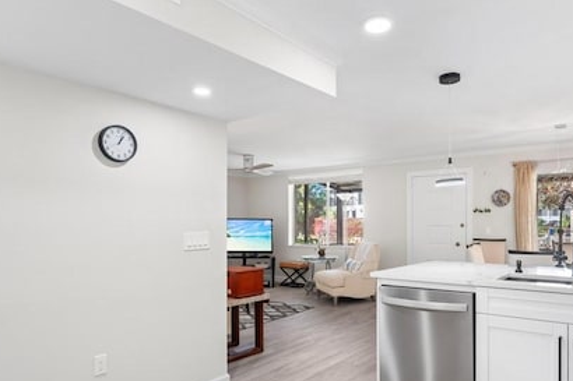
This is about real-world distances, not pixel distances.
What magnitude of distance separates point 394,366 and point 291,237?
625cm

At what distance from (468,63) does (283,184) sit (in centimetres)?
620

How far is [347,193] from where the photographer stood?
322 inches

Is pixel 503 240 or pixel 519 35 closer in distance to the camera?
pixel 519 35

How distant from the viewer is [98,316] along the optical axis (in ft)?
8.23

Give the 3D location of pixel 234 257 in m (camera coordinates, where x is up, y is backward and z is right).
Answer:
(-1.43, -8.64, -1.07)

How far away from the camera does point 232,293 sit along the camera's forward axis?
3.82 meters

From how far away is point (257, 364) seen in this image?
362cm

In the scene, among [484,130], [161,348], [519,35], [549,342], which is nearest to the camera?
[549,342]

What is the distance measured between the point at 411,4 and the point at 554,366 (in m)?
1.98

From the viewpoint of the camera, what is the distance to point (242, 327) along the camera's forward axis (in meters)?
4.97

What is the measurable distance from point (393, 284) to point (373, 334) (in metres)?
2.24

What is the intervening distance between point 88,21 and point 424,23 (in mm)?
1603

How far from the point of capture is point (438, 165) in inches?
257

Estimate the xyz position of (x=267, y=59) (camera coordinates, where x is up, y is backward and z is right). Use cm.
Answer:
(69, -229, -9)

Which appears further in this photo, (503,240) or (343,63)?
(503,240)

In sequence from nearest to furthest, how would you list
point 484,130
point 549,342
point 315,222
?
point 549,342 → point 484,130 → point 315,222

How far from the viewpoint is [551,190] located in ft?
18.2

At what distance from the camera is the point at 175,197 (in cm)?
298

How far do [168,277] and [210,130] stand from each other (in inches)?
44.8

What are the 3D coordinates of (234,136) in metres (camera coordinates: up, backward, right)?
(0.67, -5.38, -0.64)

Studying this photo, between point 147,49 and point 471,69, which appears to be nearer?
point 147,49

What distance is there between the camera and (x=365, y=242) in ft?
23.0
